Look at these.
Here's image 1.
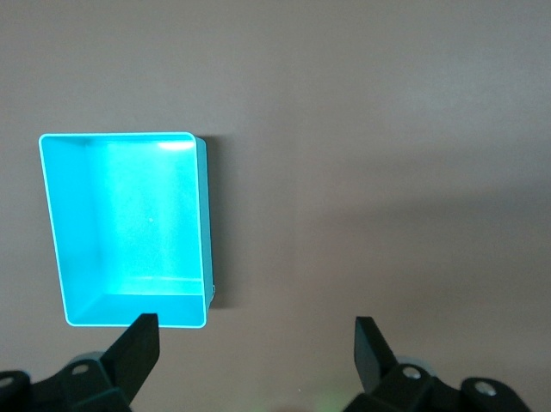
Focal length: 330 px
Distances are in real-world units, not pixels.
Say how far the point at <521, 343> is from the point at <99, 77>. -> Around 943 millimetres, point to point.
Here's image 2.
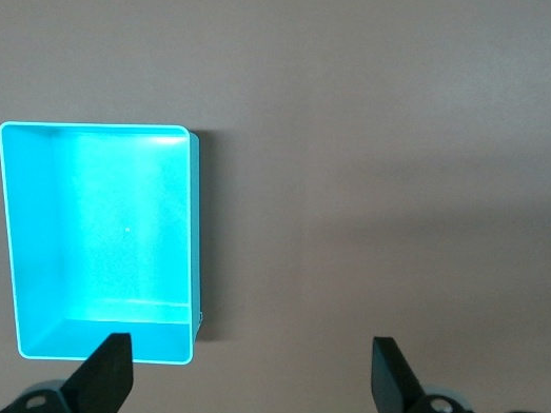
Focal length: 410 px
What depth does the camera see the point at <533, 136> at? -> The depth is 594 millimetres.
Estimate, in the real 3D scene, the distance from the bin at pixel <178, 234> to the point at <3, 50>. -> approx 364 millimetres
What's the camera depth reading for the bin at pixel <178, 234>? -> Somewhere near 630 millimetres.
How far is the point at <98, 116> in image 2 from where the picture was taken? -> 600 millimetres from the camera.
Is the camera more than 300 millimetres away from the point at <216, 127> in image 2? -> Yes.
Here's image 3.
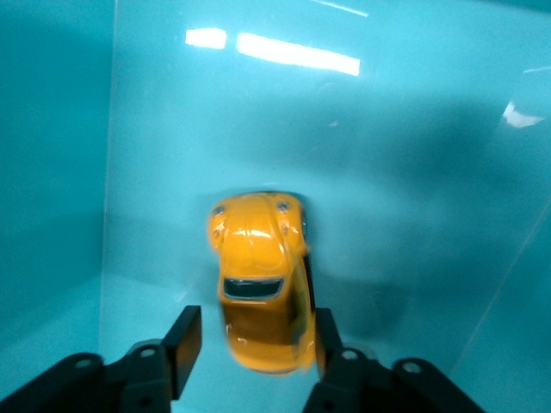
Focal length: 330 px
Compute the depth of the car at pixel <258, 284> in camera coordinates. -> Maybe 148 millimetres.
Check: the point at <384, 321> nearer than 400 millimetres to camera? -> Yes.
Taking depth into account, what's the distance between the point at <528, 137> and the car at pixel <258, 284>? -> roughly 135 millimetres
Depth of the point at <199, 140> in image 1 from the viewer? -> Roughly 547 millimetres from the viewpoint.
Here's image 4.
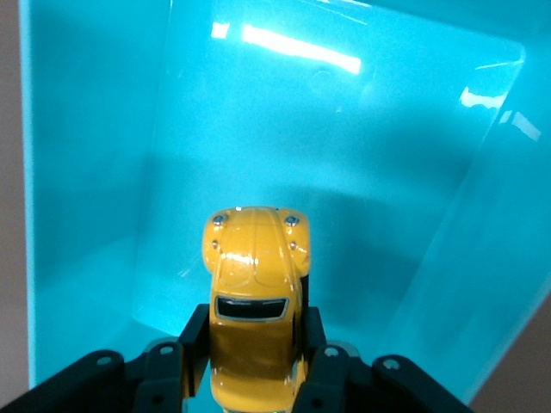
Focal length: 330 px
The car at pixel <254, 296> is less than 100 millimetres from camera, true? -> No.
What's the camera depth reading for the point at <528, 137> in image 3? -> Roughly 145 millimetres from the viewpoint.
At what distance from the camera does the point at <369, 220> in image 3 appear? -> I'd say 170 millimetres.
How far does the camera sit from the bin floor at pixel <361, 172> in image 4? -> The camera is 230 millimetres from the bin floor at pixel <361, 172> in image 4.
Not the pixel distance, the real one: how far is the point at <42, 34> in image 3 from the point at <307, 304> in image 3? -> Around 152 millimetres, point to point.
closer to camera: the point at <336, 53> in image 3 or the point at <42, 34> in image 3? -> Should be the point at <42, 34> in image 3.
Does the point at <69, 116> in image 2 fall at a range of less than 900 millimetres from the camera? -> Yes.
